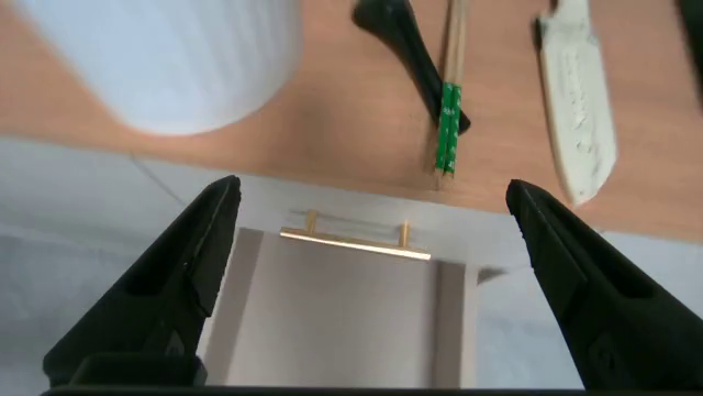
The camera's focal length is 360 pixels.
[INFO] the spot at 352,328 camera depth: 58.3 centimeters
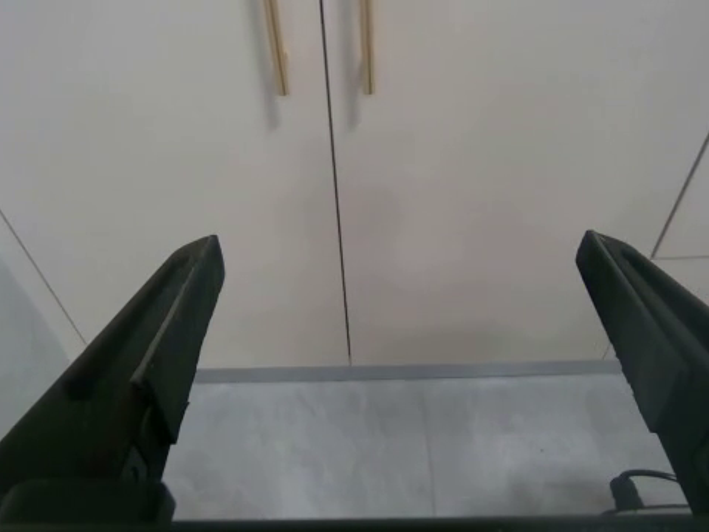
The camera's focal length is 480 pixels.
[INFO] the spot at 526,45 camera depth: 42.1 centimeters
